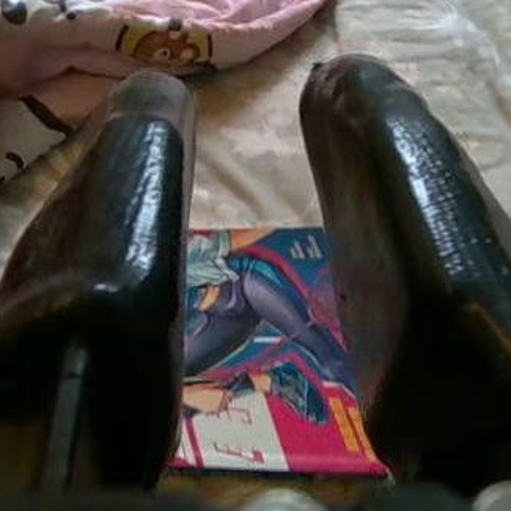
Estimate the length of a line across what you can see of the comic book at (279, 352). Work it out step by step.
True size ≈ 14.0 cm
Opposite edges: (279, 230), (279, 470)
Size in pixels = 470 − 230 = 240 px
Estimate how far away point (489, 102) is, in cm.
50.5
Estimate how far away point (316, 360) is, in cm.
35.0
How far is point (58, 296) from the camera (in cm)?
6.9
